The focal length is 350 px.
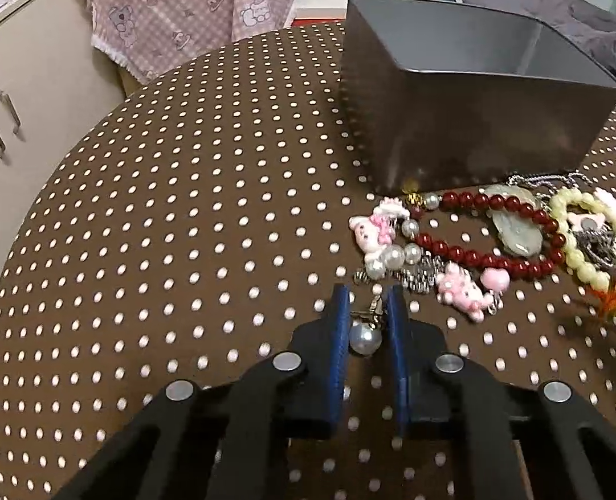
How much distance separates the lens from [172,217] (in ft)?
0.522

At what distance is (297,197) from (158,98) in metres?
0.136

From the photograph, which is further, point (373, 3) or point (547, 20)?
point (547, 20)

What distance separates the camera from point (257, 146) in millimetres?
183

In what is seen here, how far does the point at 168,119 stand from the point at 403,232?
0.516ft

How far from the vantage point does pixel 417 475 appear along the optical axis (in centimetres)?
9.6

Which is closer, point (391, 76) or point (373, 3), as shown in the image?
point (391, 76)

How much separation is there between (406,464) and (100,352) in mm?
120

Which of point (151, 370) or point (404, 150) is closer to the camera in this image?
point (151, 370)

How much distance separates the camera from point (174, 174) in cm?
17.2

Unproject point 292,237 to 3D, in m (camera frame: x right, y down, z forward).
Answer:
(-0.007, -0.005, 0.151)

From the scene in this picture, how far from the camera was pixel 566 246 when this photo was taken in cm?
13.4

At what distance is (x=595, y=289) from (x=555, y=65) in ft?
0.501

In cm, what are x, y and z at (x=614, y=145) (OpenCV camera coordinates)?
(23.9, -7.8, 19.1)

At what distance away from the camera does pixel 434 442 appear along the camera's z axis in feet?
0.336

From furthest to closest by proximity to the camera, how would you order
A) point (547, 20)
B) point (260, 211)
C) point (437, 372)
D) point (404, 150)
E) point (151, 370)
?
point (547, 20), point (260, 211), point (404, 150), point (151, 370), point (437, 372)

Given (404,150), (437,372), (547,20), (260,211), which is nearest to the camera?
(437,372)

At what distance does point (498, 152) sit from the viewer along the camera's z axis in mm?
146

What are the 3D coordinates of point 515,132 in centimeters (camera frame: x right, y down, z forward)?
(9.4, -5.3, 13.5)

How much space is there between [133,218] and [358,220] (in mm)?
108

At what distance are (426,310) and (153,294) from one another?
0.110m

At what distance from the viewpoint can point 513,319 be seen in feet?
0.411

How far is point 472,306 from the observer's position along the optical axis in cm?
12.6
